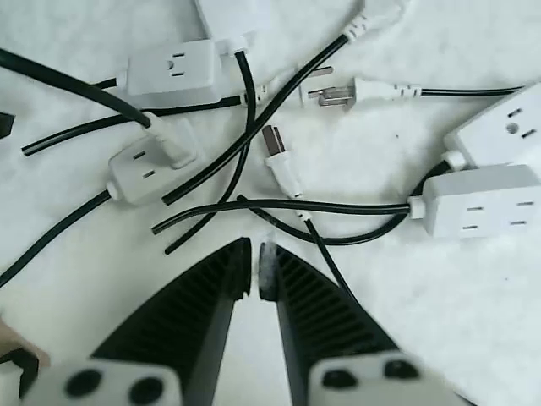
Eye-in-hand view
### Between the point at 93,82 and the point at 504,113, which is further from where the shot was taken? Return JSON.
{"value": "point at 93,82"}

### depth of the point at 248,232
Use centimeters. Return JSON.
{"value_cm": 21.0}

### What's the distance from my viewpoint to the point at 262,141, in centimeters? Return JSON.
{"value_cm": 21.7}

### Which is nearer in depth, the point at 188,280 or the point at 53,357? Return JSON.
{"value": "point at 188,280"}

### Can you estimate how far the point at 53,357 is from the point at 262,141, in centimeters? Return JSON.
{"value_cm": 16.5}

